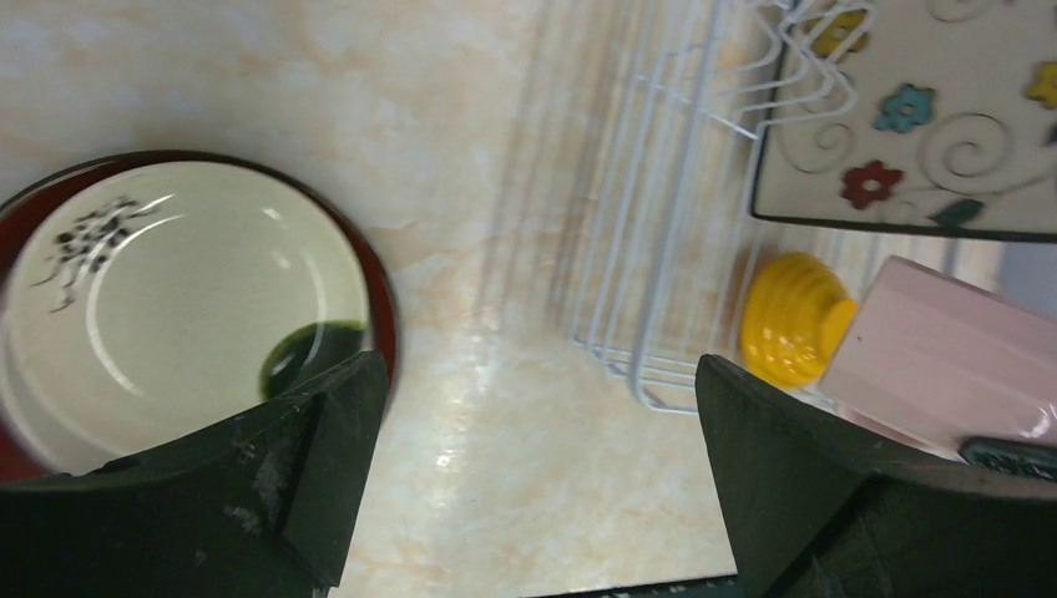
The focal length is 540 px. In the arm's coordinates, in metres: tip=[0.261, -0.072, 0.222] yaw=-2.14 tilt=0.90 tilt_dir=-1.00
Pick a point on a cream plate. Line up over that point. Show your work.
Cream plate: at (188, 289)
Spot straight below the gripper: (385, 310)
Offset right in the image ≈ -0.098 m
Offset up in the image ≈ 0.014 m
Image right, in the arm's axes = (cos(yaw), sin(yaw)) = (cos(-2.14), sin(-2.14)) = (-0.539, -0.842)
Image up, in the arm's axes = (-sin(yaw), cos(yaw)) = (0.842, -0.539)
Move = offset right · image right + offset up · image up = -0.098 · (-0.539, -0.842) + 0.014 · (0.842, -0.539) = (0.065, 0.075) m
Target = tip + move = (0.261, -0.072) + (0.065, 0.075) = (0.326, 0.003) m
Length of the move = √(0.065² + 0.075²) = 0.099 m
Lined up before moving (within 0.02 m)? 0.099 ≥ 0.02, so no
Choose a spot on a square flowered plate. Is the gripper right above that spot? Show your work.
Square flowered plate: at (930, 162)
Spot straight below the gripper: (385, 310)
Offset right in the image ≈ 0.342 m
Offset up in the image ≈ 0.098 m
Image right, in the arm's axes = (cos(yaw), sin(yaw)) = (cos(-2.14), sin(-2.14)) = (-0.539, -0.842)
Image up, in the arm's axes = (-sin(yaw), cos(yaw)) = (0.842, -0.539)
Move = offset right · image right + offset up · image up = 0.342 · (-0.539, -0.842) + 0.098 · (0.842, -0.539) = (-0.102, -0.341) m
Target = tip + move = (0.261, -0.072) + (-0.102, -0.341) = (0.159, -0.413) m
Length of the move = √((-0.102)² + (-0.341)²) = 0.356 m
Lined up (within 0.02 m)? 0.356 ≥ 0.02, so no
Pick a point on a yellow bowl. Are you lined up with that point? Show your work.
Yellow bowl: at (802, 308)
Spot straight below the gripper: (385, 310)
Offset right in the image ≈ 0.320 m
Offset up in the image ≈ -0.009 m
Image right, in the arm's axes = (cos(yaw), sin(yaw)) = (cos(-2.14), sin(-2.14)) = (-0.539, -0.842)
Image up, in the arm's axes = (-sin(yaw), cos(yaw)) = (0.842, -0.539)
Move = offset right · image right + offset up · image up = 0.320 · (-0.539, -0.842) + (-0.009) · (0.842, -0.539) = (-0.180, -0.265) m
Target = tip + move = (0.261, -0.072) + (-0.180, -0.265) = (0.081, -0.337) m
Length of the move = √((-0.180)² + (-0.265)²) = 0.320 m
Lined up (within 0.02 m)? 0.320 ≥ 0.02, so no
